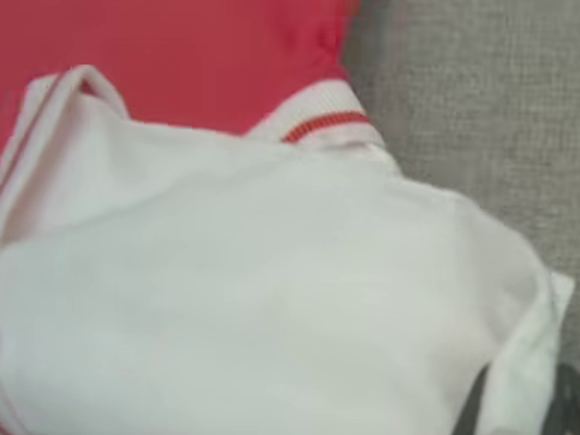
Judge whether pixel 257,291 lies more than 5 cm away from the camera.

yes

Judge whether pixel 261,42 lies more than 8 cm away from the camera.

yes

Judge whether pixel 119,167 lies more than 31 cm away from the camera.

no

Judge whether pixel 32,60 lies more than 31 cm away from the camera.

no

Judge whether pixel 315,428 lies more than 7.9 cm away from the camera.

yes

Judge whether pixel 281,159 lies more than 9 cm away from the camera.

yes

